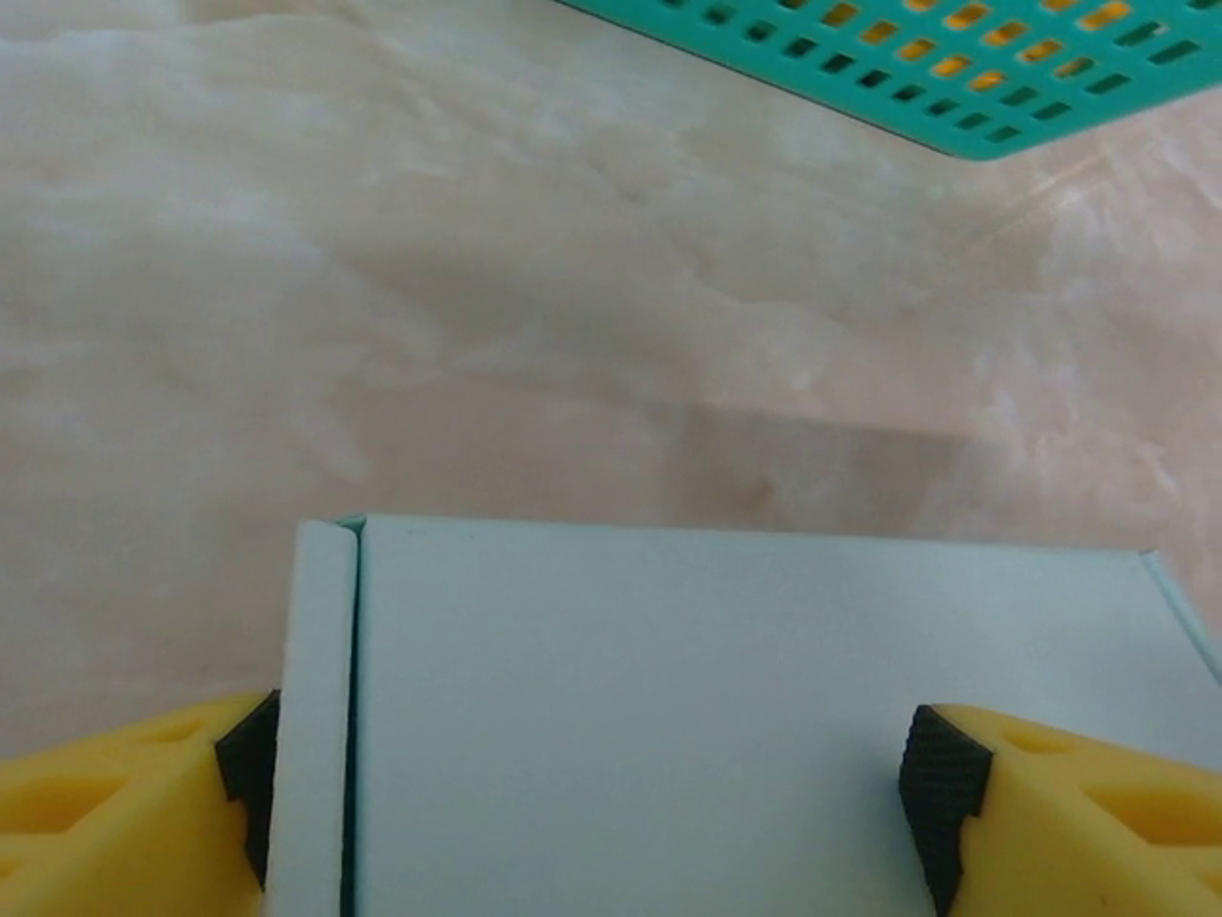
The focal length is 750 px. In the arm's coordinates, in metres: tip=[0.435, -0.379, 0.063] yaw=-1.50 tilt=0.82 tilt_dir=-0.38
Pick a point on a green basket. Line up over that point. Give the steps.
Green basket: at (978, 81)
Spot straight below the gripper: (604, 739)
Offset right in the picture ~ 0.097 m
Offset up in the picture ~ 0.140 m
Picture right, in the arm's axes = (cos(yaw), sin(yaw)) = (cos(-1.50), sin(-1.50)) = (0.071, -0.997)
Picture up, in the arm's axes = (-sin(yaw), cos(yaw)) = (0.997, 0.071)
Move = offset right * picture right + offset up * picture up = 0.097 * (0.071, -0.997) + 0.140 * (0.997, 0.071) = (0.146, -0.087) m
Goal = tip + move = (0.435, -0.379) + (0.146, -0.087) = (0.581, -0.466) m
Distance to move = sqrt(0.146**2 + (-0.087)**2) = 0.170 m
Lined up to begin with (within 0.02 m)? 0.170 >= 0.02, so no
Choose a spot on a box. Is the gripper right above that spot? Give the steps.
Box: at (541, 721)
Spot straight below the gripper: (604, 739)
Offset right in the picture ~ -0.010 m
Offset up in the picture ~ 0.002 m
Picture right, in the arm's axes = (cos(yaw), sin(yaw)) = (cos(-1.50), sin(-1.50)) = (0.071, -0.997)
Picture up, in the arm's axes = (-sin(yaw), cos(yaw)) = (0.997, 0.071)
Move = offset right * picture right + offset up * picture up = -0.010 * (0.071, -0.997) + 0.002 * (0.997, 0.071) = (0.001, 0.010) m
Goal = tip + move = (0.435, -0.379) + (0.001, 0.010) = (0.436, -0.369) m
Distance to move = sqrt(0.001**2 + 0.010**2) = 0.010 m
Lined up (within 0.02 m)? 0.010 < 0.02, so yes
